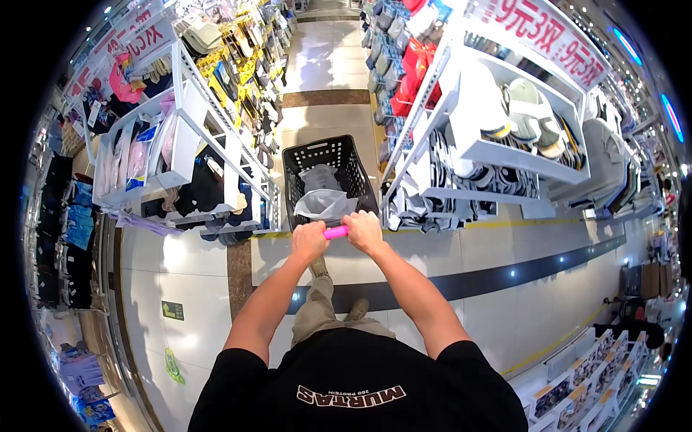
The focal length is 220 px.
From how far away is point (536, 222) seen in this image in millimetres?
1914

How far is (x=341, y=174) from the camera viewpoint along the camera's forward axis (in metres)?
1.544

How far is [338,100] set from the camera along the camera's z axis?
1.900 meters

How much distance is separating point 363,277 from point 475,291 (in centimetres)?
107.8

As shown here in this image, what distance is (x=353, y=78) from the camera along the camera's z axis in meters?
1.995

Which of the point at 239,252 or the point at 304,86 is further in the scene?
the point at 304,86

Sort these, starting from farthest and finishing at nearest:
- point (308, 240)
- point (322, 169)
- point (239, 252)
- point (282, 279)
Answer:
1. point (239, 252)
2. point (322, 169)
3. point (308, 240)
4. point (282, 279)

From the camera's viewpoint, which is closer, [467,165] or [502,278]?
[467,165]

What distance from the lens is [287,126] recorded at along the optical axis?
183.6cm

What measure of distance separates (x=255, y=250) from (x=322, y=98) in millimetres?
1566

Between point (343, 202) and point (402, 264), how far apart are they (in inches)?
23.53

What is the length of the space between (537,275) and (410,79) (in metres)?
2.409

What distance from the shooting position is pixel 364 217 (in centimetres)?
57.0

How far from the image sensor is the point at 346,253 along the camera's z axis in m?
2.026

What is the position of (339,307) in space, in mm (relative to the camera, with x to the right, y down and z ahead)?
(-143, 533, 1465)

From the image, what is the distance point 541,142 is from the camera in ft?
1.329

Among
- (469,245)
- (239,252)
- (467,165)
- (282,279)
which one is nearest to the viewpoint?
(282,279)

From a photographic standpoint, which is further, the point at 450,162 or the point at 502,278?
the point at 502,278

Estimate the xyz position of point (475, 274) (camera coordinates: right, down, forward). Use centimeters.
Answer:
(98.9, 38.0, 169.5)

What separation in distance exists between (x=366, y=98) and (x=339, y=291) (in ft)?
5.858

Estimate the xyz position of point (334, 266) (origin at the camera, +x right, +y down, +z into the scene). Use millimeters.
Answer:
(-179, 246, 1491)

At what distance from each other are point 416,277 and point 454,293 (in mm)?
1458

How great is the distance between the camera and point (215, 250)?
152.7 centimetres
